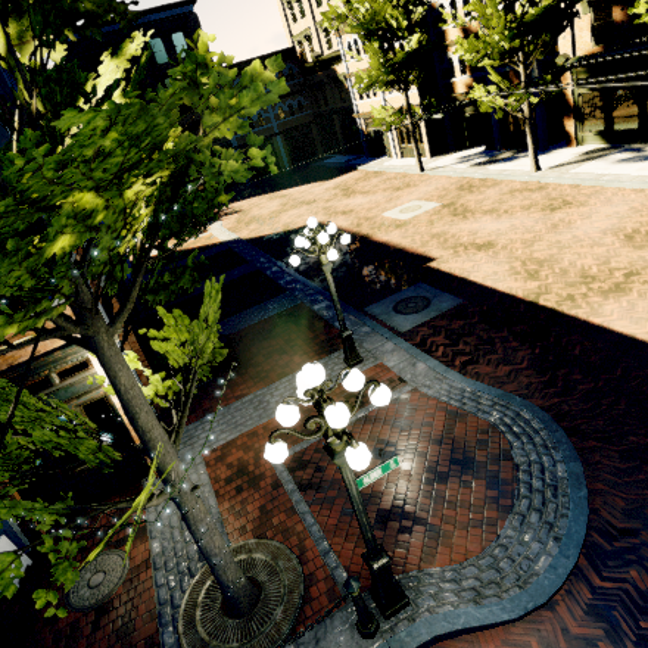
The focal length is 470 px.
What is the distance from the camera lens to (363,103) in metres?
33.3

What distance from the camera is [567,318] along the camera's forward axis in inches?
429

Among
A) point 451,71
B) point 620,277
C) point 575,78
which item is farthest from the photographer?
point 451,71

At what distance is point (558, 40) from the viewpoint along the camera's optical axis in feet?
68.0

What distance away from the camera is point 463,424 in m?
8.87

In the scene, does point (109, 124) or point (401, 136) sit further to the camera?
point (401, 136)

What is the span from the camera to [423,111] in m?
28.0

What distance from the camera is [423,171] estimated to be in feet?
87.8

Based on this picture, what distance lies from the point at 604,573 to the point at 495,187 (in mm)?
17854

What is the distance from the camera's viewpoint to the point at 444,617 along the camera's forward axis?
19.9 ft

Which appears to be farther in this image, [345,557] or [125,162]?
[345,557]

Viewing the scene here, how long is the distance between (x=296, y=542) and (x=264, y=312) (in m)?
8.92

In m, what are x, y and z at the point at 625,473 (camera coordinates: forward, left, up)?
(7.26, -4.42, -2.16)

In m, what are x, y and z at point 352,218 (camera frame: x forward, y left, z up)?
(22.87, -1.38, 5.24)

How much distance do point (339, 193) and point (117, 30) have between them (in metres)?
23.2

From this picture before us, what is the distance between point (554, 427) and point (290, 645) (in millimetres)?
5276

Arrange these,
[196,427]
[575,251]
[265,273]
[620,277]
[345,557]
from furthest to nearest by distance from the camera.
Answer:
[265,273] > [575,251] > [620,277] > [196,427] > [345,557]

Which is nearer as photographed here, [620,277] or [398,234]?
[620,277]

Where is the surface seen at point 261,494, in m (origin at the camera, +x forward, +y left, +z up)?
(8.63, 1.13, -3.00)

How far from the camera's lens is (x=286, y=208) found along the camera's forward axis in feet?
95.1

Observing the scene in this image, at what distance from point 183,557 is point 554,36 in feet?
68.7

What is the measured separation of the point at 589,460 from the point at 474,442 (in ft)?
5.64

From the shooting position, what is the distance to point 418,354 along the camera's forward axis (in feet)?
36.1
